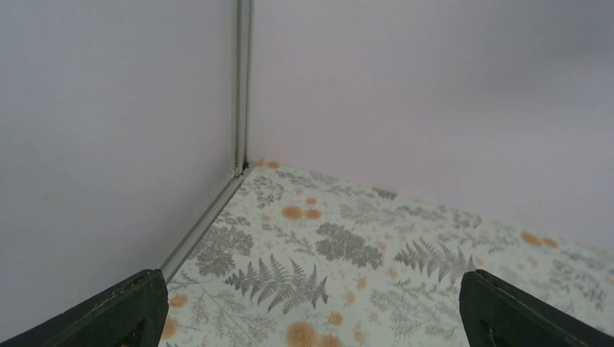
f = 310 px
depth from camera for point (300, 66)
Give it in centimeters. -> About 60.4 cm.
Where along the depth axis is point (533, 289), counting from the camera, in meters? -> About 0.534 m.
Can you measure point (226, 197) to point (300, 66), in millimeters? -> About 298 mm.
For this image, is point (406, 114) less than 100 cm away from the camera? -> Yes.
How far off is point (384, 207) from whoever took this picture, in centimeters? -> About 65.8 cm.
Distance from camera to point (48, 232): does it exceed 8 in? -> Yes.
